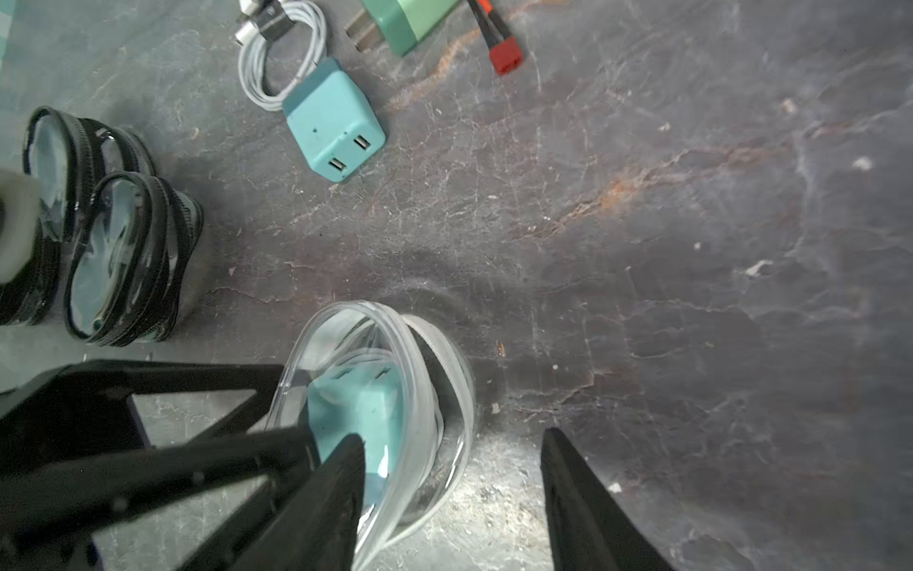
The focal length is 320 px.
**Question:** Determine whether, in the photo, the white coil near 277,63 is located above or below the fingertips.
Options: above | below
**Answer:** above

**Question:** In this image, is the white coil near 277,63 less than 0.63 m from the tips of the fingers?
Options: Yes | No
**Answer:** Yes

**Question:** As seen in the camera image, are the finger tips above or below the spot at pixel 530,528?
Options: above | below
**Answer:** above

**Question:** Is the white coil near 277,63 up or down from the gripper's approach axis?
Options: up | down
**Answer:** up

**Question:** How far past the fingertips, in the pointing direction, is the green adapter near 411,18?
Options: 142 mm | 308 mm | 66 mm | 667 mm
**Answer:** 142 mm

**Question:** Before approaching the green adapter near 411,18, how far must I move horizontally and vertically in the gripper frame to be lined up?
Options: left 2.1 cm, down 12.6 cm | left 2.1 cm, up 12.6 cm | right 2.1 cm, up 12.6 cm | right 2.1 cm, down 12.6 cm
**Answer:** left 2.1 cm, up 12.6 cm

